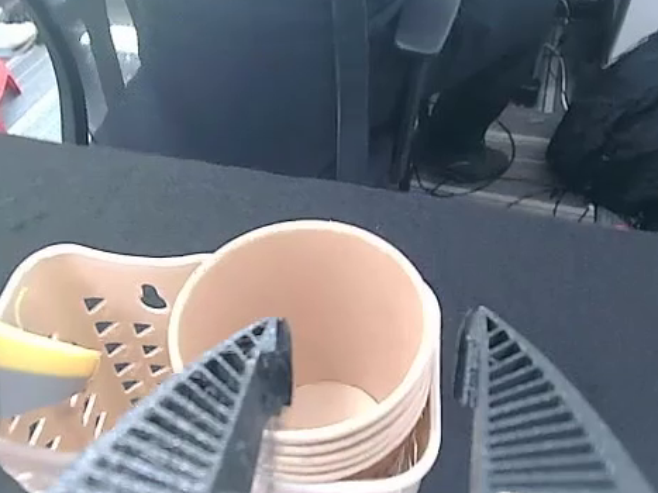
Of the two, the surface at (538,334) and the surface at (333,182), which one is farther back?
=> surface at (333,182)
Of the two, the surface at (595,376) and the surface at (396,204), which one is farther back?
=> surface at (396,204)
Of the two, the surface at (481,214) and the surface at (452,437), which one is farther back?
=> surface at (481,214)
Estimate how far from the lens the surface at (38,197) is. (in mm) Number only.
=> 494
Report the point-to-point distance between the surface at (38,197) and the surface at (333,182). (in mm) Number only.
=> 227
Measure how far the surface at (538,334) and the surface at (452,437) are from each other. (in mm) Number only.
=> 83
